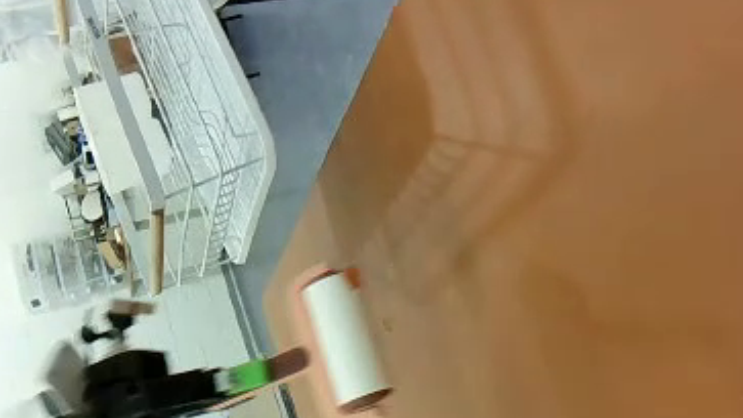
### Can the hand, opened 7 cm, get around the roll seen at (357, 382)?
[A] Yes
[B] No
[A] Yes

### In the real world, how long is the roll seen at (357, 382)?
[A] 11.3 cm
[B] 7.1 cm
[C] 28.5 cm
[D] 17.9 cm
[A] 11.3 cm

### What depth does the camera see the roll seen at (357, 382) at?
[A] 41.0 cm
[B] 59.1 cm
[B] 59.1 cm

